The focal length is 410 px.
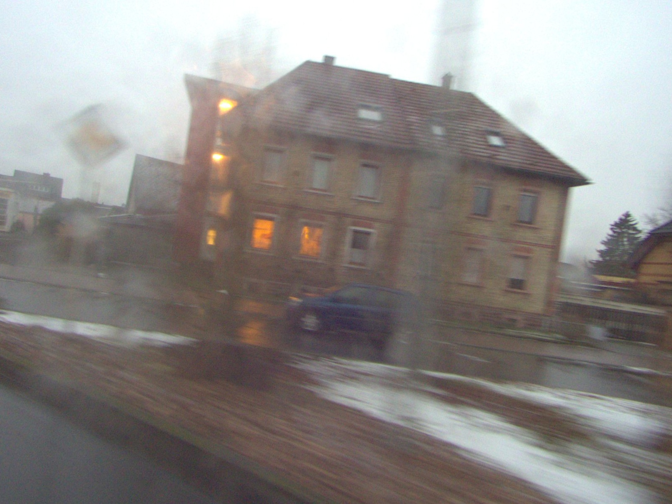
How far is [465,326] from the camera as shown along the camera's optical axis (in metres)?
6.07

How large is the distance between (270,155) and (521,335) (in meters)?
14.0

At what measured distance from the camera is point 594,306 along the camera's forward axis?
24.1 m

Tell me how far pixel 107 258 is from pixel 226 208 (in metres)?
17.6

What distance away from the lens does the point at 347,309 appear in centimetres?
1075

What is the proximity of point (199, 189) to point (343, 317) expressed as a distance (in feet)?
21.6

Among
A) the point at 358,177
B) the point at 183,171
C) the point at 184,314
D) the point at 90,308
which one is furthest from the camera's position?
the point at 358,177

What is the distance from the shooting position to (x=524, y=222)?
19.9ft

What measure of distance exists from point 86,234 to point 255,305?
58.1 feet

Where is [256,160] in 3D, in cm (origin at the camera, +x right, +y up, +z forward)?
(-110, 122, 571)

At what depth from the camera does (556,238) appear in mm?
20046

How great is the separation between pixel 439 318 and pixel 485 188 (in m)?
2.11

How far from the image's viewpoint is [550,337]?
1734cm

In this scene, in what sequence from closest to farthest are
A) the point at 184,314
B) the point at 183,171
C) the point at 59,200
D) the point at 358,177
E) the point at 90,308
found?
the point at 184,314, the point at 183,171, the point at 90,308, the point at 358,177, the point at 59,200

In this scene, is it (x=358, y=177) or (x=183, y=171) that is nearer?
(x=183, y=171)

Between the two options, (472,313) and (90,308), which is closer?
(472,313)

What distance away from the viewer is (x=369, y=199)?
757 inches

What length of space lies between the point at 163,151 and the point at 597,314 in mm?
21348

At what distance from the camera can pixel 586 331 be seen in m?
16.3

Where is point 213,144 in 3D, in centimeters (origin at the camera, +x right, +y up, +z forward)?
(-183, 154, 617)

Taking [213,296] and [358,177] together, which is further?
[358,177]

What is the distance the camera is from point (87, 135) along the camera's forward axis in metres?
5.07

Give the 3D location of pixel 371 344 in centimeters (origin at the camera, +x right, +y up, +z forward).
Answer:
(93, -233, 1082)
